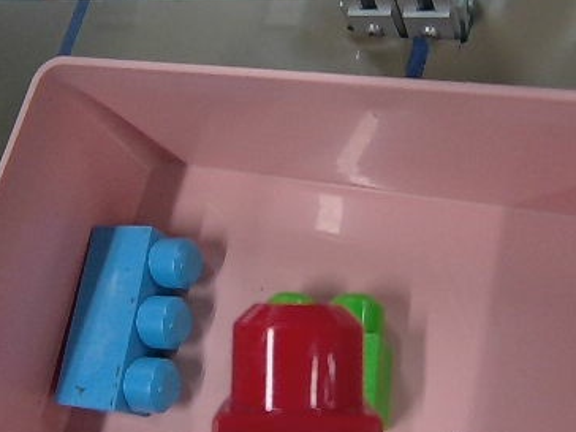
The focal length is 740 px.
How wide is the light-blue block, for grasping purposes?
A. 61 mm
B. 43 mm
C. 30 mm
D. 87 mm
A. 61 mm
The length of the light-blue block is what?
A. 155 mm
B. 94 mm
B. 94 mm
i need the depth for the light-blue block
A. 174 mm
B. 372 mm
B. 372 mm
